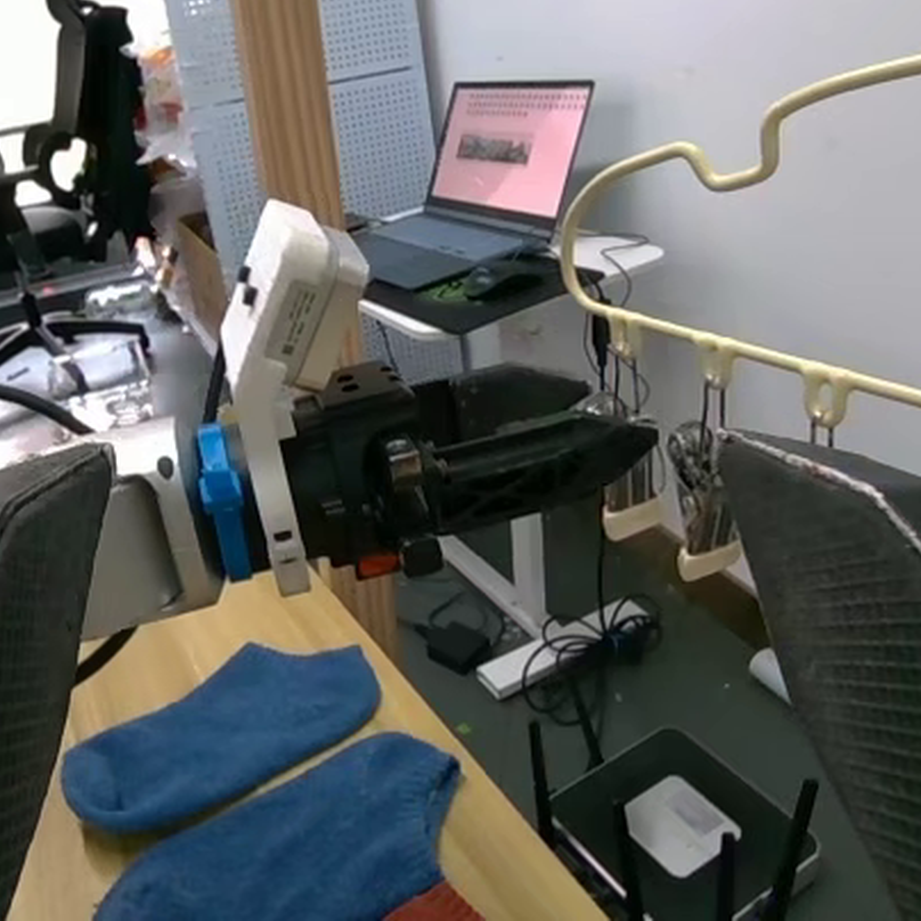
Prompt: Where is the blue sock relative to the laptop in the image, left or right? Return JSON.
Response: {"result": "left"}

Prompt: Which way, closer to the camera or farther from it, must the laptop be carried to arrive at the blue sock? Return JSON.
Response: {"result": "closer"}

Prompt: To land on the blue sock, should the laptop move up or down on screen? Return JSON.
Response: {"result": "down"}

